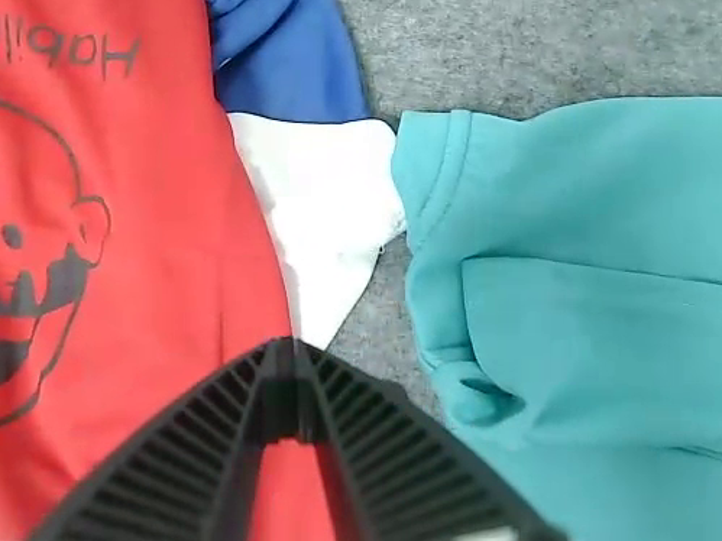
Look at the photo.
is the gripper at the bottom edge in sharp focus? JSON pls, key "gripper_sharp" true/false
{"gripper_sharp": false}
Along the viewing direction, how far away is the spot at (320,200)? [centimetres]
~24.9 centimeters
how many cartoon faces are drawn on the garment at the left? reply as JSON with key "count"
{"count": 1}
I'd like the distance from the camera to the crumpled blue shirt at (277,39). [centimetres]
~27.4 centimeters
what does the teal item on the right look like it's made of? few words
soft fabric
